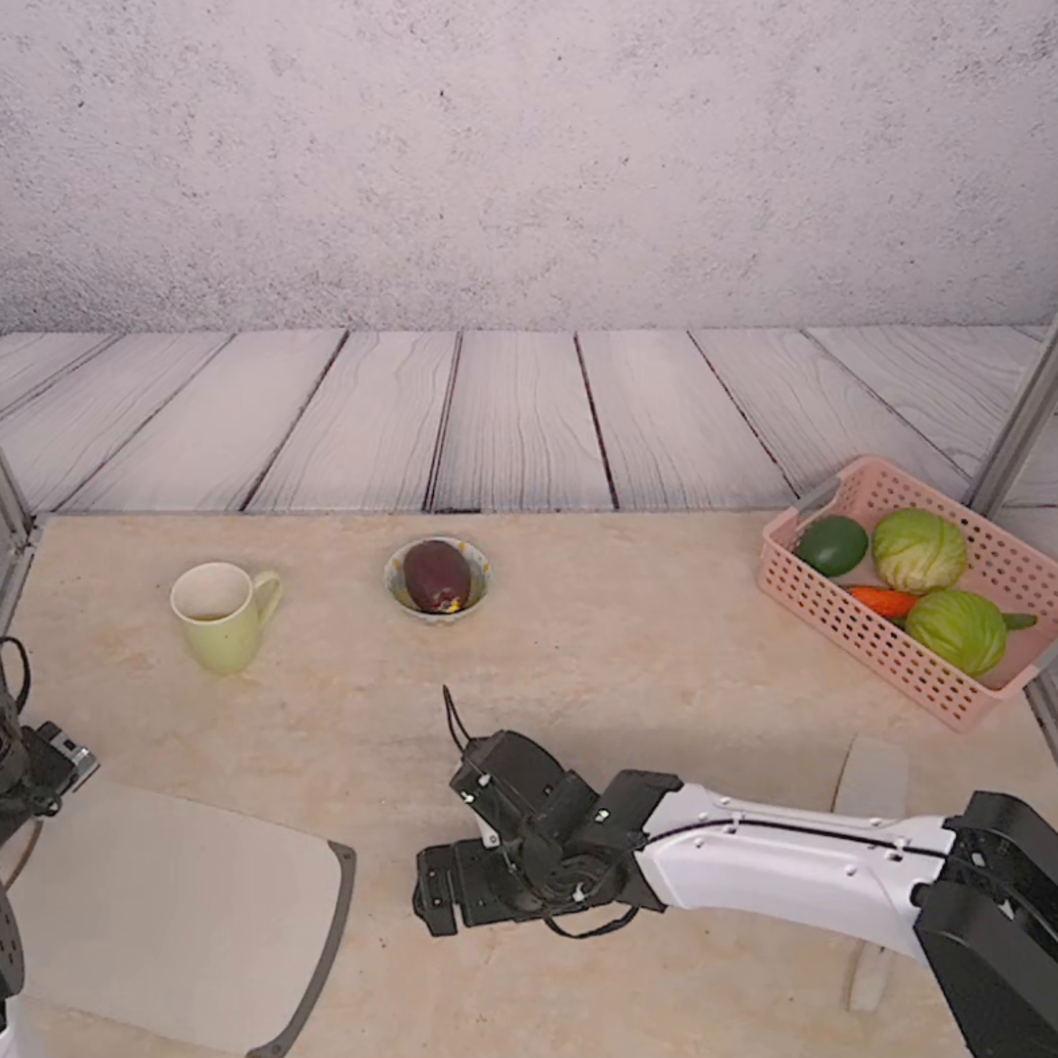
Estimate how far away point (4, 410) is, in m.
1.15
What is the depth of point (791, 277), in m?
1.03
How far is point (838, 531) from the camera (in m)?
1.16
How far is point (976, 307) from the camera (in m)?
1.06
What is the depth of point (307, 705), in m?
1.06
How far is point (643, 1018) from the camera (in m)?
0.85
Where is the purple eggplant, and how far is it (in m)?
(437, 574), 1.100 m
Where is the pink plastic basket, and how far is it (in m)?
(1004, 565), 1.113 m
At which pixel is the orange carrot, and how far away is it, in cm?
(883, 602), 111.3 cm
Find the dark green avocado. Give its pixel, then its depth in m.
(832, 546), 1.151 m
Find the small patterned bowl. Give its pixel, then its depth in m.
(438, 581), 1.089 m
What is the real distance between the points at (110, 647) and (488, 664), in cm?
41.5
